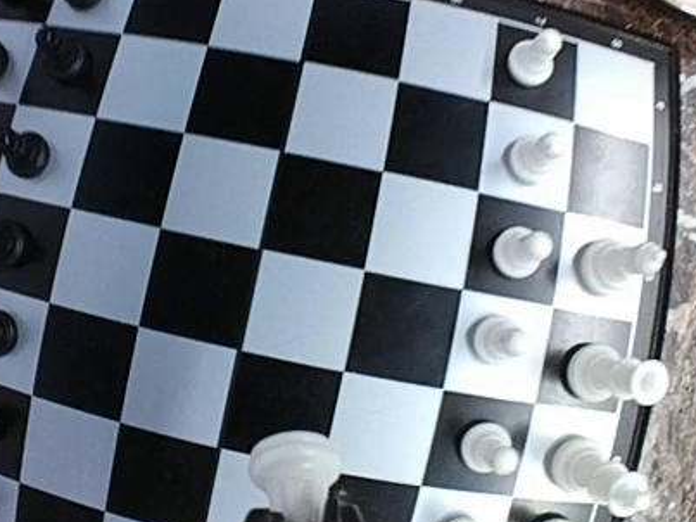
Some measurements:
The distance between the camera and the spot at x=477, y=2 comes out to one hundred ninety-three millimetres.
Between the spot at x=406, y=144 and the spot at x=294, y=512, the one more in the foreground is the spot at x=294, y=512.
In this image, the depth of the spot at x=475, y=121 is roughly one hundred eighty-nine millimetres.
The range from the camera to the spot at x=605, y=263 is one hundred seventy-eight millimetres.
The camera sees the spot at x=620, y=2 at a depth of two hundred fifteen millimetres.
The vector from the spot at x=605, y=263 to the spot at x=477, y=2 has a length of ninety-nine millimetres.
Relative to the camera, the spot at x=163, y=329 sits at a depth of one hundred seventy-six millimetres.
